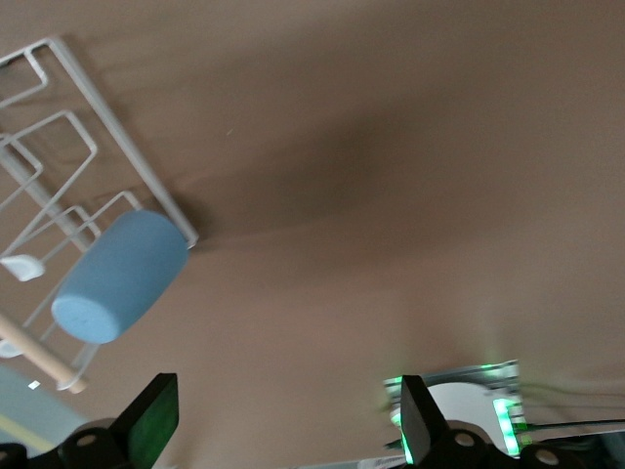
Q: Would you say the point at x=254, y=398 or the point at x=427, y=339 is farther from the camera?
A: The point at x=254, y=398.
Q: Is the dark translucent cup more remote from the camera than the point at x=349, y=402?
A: Not in view.
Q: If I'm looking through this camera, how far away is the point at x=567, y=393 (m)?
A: 0.583 meters.
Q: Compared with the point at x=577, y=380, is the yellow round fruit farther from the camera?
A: No yellow round fruit in this image.
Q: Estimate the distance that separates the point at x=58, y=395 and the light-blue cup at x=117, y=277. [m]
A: 0.534 meters.
